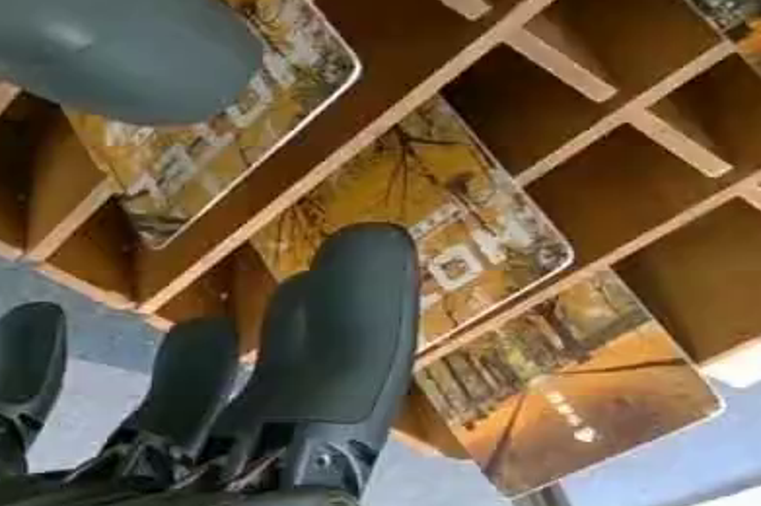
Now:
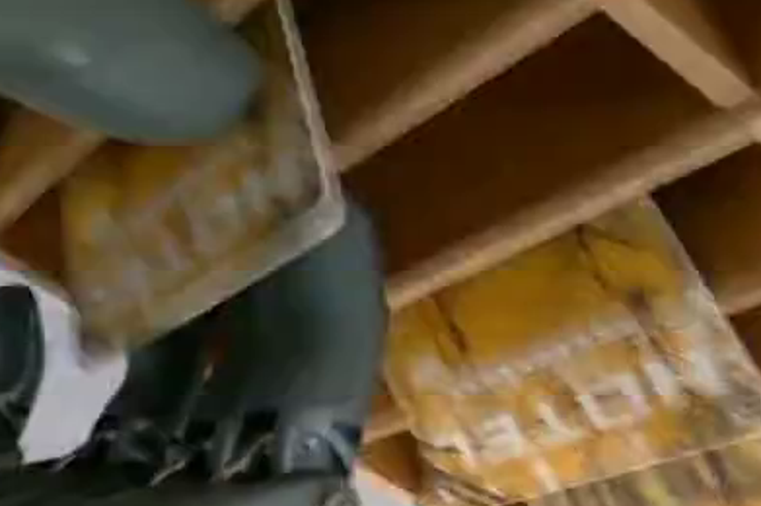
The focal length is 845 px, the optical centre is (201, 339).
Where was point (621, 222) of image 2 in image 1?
[432, 127]
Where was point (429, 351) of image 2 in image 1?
[308, 269]
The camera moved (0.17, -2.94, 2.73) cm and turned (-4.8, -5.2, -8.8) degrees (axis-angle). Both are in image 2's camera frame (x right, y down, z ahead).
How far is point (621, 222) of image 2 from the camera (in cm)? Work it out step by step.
In image 1: (432, 127)
Lens distortion: small
With the camera's turn undone = (432, 127) rotated by (4.8, 5.2, 8.8) degrees = (561, 89)
Parallax in y = 89 - 222 = -133 px
Pixels from centre = 89 - 339 = -250 px
Depth = (focal length * move down - pixels from centre * move ahead) / parallax = (845 * (-2.94) - (-250) * 2.73) / (-133) = (-2484.3 - (-682.5)) / (-133) = -1801.8 / (-133) = 13.5 cm
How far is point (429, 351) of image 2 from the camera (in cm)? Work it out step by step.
In image 1: (308, 269)
Lens distortion: small
With the camera's turn undone = (308, 269) rotated by (4.8, 5.2, 8.8) degrees = (404, 219)
Parallax in y = 219 - 351 = -132 px
Pixels from centre = 219 - 339 = -120 px
Depth = (focal length * move down - pixels from centre * move ahead) / parallax = (845 * (-2.94) - (-120) * 2.73) / (-132) = (-2484.3 - (-327.6)) / (-132) = -2156.7 / (-132) = 16.3 cm
